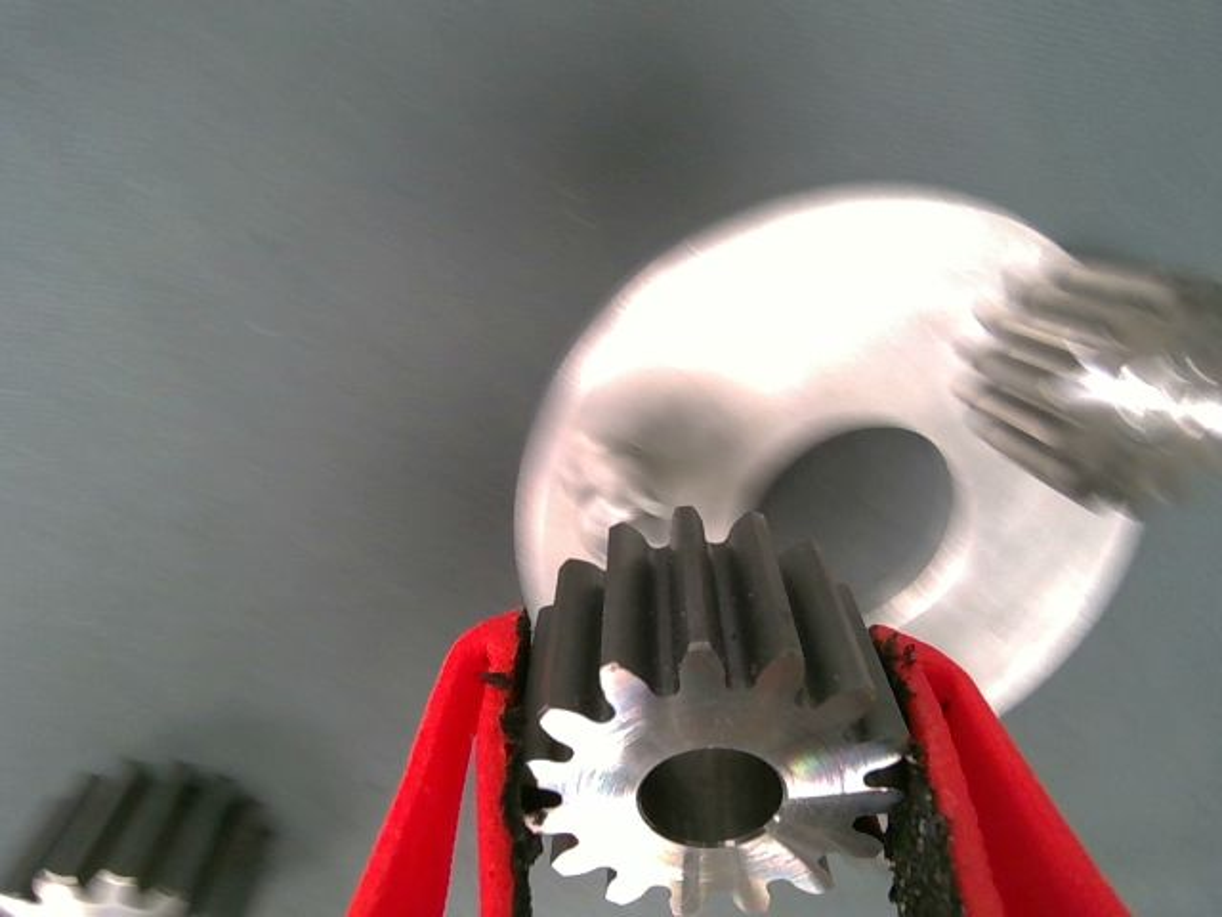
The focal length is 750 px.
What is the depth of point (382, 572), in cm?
15.3
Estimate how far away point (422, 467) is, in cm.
14.6
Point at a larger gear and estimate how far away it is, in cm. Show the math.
Position in the image: (715, 717)
Opposite edges: (528, 720), (894, 703)
Size in the image = sqrt((894 - 528)^2 + (720 - 703)^2) = 366 px
Physical size ≈ 3.8 cm
Distance from the camera = focal length * physical size / size in the image = 750 * 3.8 / 366 = 7.8 cm
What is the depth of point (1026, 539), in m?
0.173
